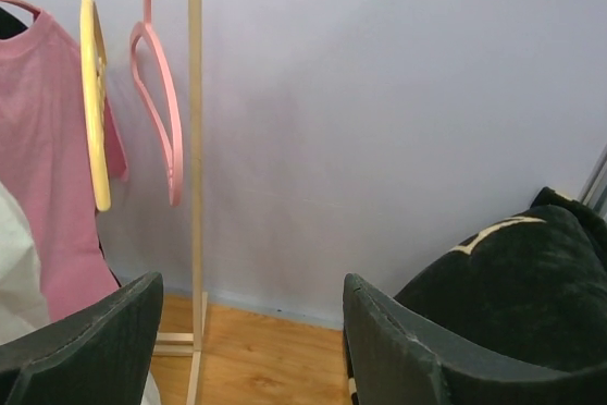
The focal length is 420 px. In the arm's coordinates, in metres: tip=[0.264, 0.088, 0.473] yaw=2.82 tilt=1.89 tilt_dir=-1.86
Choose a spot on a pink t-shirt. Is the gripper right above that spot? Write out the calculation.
Pink t-shirt: at (10, 93)
Going straight down, the gripper lands: below the picture
Offset right in the picture: about -0.263 m
Offset up in the picture: about 0.331 m
Picture right, in the arm's axes = (cos(yaw), sin(yaw)) = (cos(2.82), sin(2.82)) = (-0.949, 0.316)
Picture up, in the arm's axes = (-sin(yaw), cos(yaw)) = (-0.316, -0.949)
Move = offset right * picture right + offset up * picture up = -0.263 * (-0.949, 0.316) + 0.331 * (-0.316, -0.949) = (0.145, -0.397) m
New position = tip + move = (0.264, 0.088) + (0.145, -0.397) = (0.409, -0.309) m
Distance to move = sqrt(0.145^2 + (-0.397)^2) = 0.423 m
Lined up (within 0.02 m)? 0.423 >= 0.02, so no
